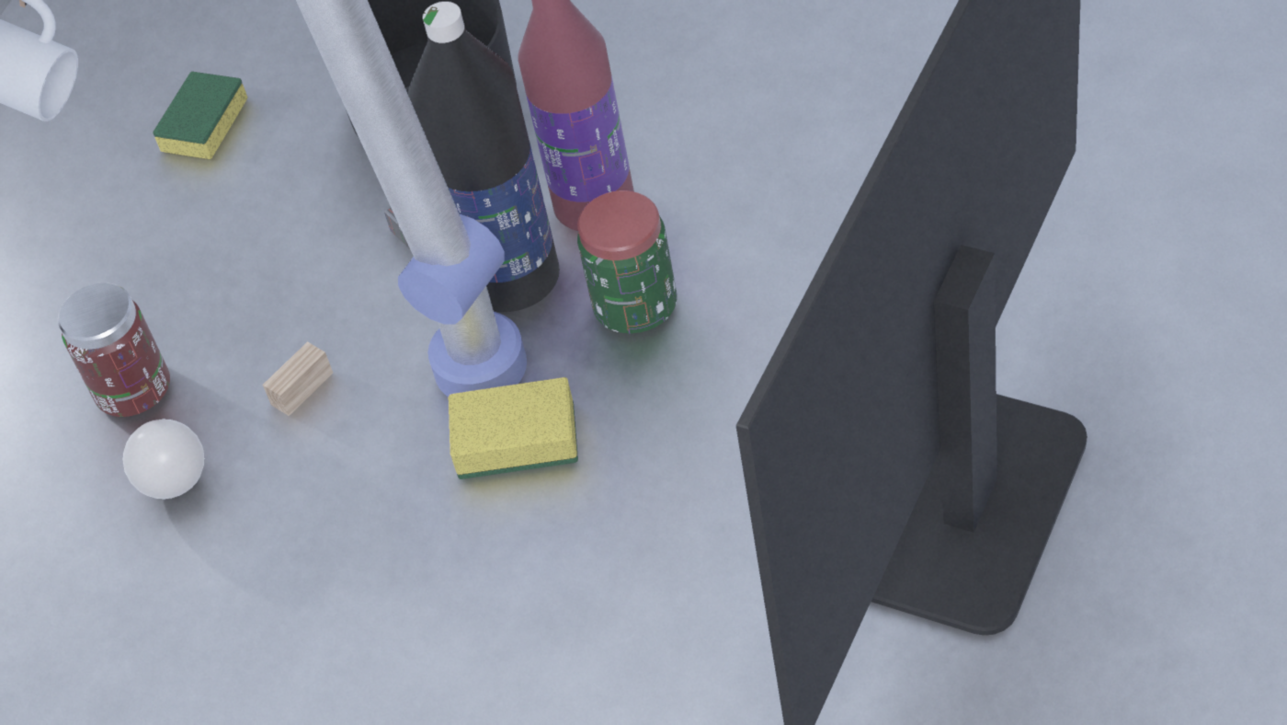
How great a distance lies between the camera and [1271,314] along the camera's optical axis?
1828 mm

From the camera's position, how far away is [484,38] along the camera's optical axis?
214.5 centimetres

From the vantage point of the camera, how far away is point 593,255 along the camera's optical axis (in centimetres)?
184.0

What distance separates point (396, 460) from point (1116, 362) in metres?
0.61

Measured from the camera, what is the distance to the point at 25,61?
6.157 ft

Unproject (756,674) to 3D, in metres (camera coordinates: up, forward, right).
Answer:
(-0.238, 1.675, 0.086)

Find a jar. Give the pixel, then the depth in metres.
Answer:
[113,350], 1.851 metres

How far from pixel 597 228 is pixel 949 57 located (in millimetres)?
501

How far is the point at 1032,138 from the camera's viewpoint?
1676mm

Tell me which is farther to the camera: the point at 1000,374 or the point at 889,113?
the point at 889,113

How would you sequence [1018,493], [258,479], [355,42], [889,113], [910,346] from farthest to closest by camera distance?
[889,113], [258,479], [1018,493], [355,42], [910,346]

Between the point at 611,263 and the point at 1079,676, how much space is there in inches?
20.17

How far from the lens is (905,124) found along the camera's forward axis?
135.3cm

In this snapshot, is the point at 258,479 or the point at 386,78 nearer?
the point at 386,78

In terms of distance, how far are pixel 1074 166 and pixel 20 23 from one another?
1.09m

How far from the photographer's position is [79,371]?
1.88m

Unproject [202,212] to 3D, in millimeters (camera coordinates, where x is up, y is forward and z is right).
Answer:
(141, 2069, -415)

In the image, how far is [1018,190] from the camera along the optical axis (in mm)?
1676
